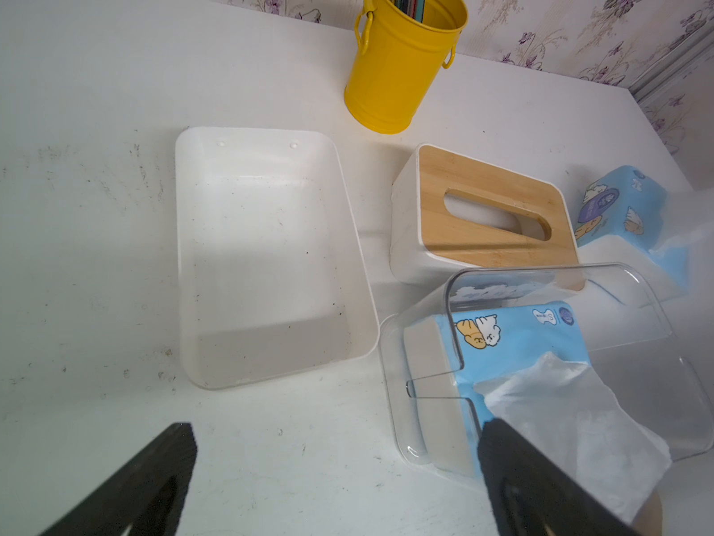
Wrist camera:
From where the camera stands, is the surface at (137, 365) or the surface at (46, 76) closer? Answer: Of the surface at (137, 365) and the surface at (46, 76), the one in front from the camera's view is the surface at (137, 365).
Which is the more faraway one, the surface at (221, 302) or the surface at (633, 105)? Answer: Of the two, the surface at (221, 302) and the surface at (633, 105), the farther is the surface at (633, 105).
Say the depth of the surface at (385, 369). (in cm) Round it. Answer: The camera is separated from the surface at (385, 369) by 26 centimetres.
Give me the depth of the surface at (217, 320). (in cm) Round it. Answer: In camera coordinates, the surface at (217, 320) has a depth of 23 centimetres.
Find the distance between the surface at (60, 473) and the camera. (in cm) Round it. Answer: The distance from the camera to the surface at (60, 473) is 17 centimetres.
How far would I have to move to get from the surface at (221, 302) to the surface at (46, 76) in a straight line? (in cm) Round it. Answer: Going straight from the surface at (221, 302) to the surface at (46, 76) covers 26 centimetres.
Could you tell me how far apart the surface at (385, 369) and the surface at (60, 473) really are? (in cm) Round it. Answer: The distance from the surface at (385, 369) to the surface at (60, 473) is 22 centimetres.
